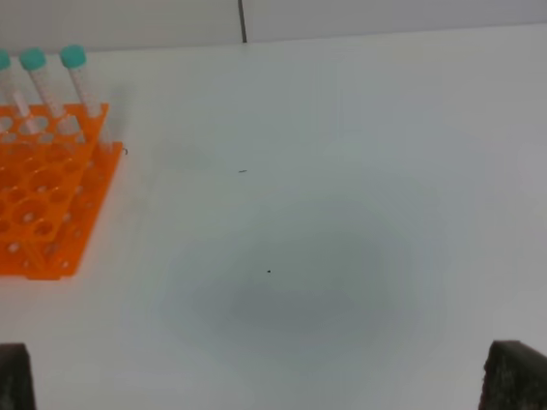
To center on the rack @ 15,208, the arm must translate left.
